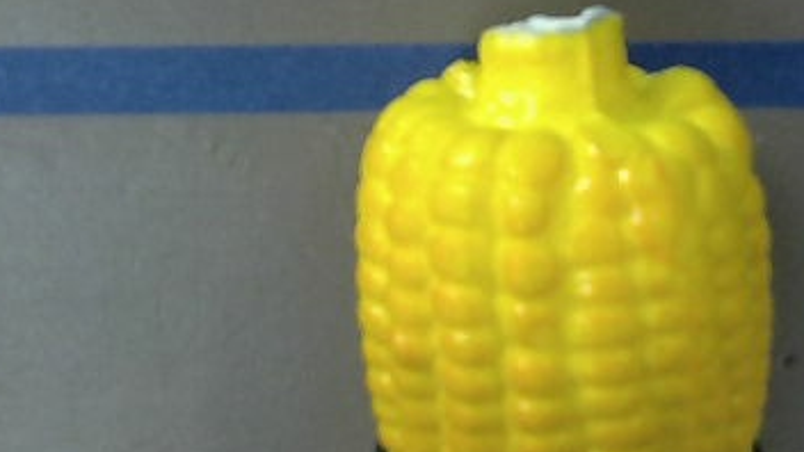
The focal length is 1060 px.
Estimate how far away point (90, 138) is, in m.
0.151
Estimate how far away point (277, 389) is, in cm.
16.2
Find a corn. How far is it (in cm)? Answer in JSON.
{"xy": [560, 229], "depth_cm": 11.0}
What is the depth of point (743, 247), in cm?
11.9
